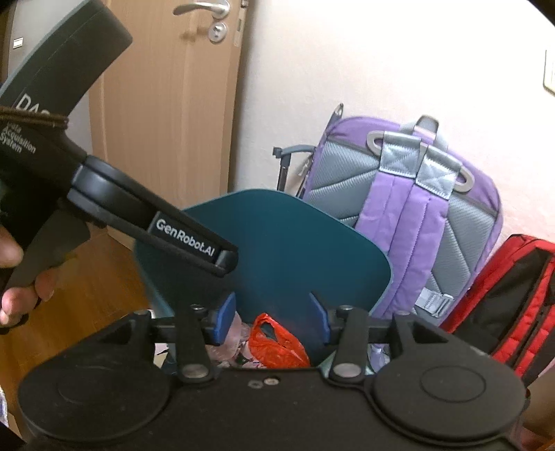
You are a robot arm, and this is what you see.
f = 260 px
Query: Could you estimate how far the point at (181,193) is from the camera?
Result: 79 cm
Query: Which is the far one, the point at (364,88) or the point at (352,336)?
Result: The point at (364,88)
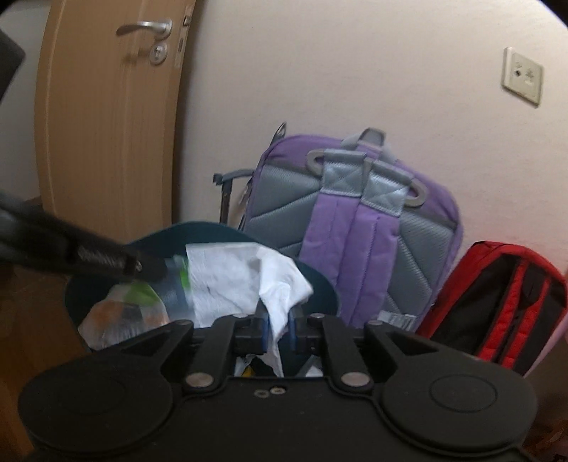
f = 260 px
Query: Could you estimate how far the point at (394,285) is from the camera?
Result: 32 cm
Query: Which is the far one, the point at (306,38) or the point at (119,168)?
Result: The point at (119,168)
